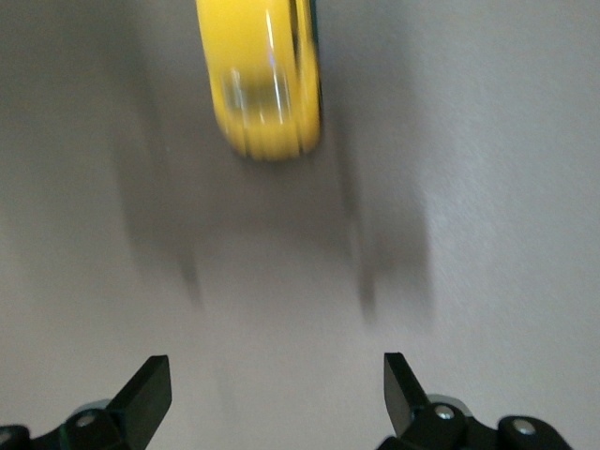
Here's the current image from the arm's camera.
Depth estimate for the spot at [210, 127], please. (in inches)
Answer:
7.0 inches, roughly.
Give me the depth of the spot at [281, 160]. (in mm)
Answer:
Roughly 176 millimetres.
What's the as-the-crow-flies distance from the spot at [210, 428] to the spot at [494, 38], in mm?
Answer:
Estimated: 261 millimetres.
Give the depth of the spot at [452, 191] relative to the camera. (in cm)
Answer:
16.9 centimetres from the camera.
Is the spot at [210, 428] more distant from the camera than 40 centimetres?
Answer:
no
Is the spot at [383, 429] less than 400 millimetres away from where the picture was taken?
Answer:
yes
